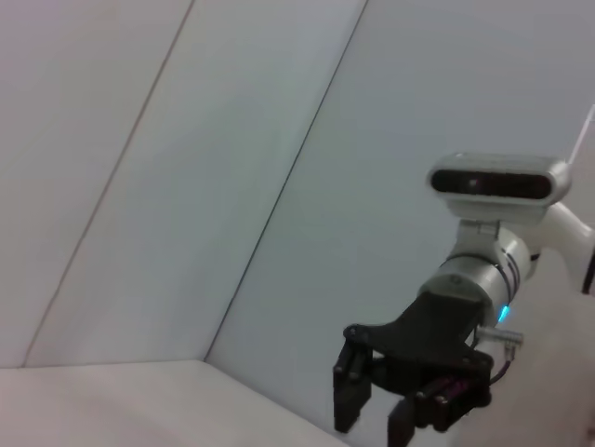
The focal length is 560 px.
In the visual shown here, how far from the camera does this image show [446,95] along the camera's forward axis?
89.1cm

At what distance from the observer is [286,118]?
0.88 m

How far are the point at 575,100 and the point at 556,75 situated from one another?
0.04m

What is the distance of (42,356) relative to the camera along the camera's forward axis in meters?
0.61

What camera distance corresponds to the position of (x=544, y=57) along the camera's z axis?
0.85m

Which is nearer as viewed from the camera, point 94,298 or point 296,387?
point 94,298

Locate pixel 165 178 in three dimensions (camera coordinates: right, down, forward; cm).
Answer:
(-15.0, -5.7, 67.6)

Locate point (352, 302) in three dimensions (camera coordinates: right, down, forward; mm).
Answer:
(96, 120, 893)

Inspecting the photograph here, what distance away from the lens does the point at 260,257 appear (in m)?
0.95

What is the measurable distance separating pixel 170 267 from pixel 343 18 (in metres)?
0.48

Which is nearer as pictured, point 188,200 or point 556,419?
point 188,200

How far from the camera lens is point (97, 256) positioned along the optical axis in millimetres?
624

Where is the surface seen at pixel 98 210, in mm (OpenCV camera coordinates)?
(-203, -16, 599)

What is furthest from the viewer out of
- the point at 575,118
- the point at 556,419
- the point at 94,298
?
the point at 556,419

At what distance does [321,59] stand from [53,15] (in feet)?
1.65

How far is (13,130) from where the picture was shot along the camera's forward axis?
1.567 feet

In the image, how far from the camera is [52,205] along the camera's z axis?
543 mm

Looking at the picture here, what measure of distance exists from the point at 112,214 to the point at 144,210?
0.05 meters

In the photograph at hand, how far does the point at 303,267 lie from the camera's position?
0.93 metres

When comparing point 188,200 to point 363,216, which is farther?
point 363,216

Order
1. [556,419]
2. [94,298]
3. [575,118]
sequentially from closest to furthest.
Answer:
[94,298]
[575,118]
[556,419]

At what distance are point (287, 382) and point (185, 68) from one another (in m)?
0.51

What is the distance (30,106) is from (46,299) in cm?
20.4
